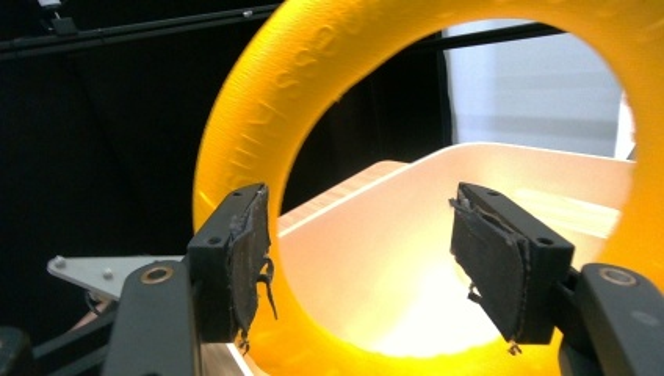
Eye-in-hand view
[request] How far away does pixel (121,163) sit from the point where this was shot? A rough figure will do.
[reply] ~1056 millimetres
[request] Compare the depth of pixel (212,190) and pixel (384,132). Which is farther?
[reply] pixel (384,132)
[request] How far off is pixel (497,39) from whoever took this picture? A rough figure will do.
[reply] ~1044 millimetres
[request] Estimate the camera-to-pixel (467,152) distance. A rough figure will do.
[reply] ~301 millimetres
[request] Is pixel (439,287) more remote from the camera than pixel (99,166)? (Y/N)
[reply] N
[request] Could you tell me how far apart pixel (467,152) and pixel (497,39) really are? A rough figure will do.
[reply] ~941 millimetres
